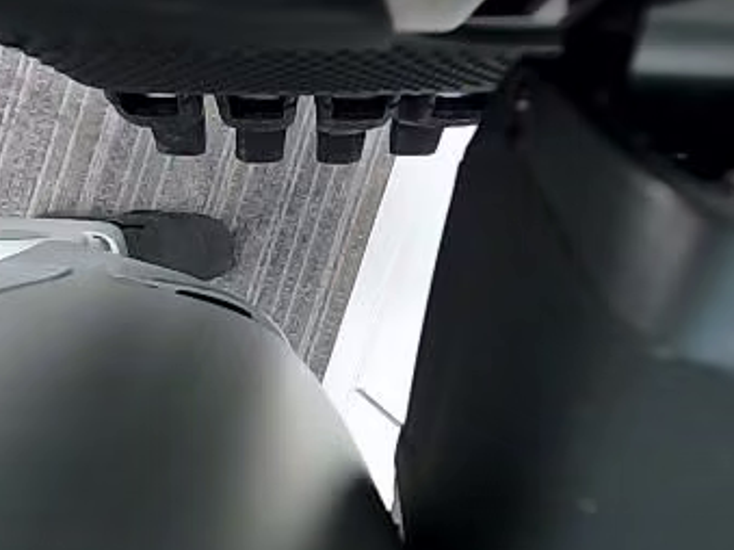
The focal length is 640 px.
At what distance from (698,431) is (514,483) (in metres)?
0.017

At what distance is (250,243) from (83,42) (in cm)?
54.1

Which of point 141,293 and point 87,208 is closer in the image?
point 141,293

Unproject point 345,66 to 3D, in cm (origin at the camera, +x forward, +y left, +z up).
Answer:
(7.7, 0.2, 2.5)

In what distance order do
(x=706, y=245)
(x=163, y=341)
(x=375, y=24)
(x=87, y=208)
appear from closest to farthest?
(x=706, y=245) → (x=375, y=24) → (x=163, y=341) → (x=87, y=208)

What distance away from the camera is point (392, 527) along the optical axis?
79mm

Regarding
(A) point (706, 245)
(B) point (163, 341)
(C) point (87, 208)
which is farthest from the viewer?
(C) point (87, 208)

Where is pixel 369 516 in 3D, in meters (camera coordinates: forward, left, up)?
(0.077, 0.000, -0.028)

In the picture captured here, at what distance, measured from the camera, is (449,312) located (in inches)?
2.77

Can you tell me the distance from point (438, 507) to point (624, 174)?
0.040 m

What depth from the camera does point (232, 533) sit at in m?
0.065

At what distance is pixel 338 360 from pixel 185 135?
51.9cm

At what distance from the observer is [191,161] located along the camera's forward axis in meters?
0.573

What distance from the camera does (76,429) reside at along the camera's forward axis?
0.230ft

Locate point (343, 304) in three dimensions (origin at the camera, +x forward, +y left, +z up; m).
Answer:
(0.642, 0.023, -0.029)

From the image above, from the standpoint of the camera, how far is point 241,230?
0.597 metres

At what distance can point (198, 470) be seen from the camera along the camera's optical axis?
70 mm

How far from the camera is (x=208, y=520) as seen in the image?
0.065 m

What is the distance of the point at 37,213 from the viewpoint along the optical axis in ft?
1.754

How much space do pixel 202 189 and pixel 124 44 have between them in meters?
0.528

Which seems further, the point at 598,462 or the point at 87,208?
the point at 87,208

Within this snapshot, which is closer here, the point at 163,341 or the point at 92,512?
the point at 92,512

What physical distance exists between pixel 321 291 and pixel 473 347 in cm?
57.0
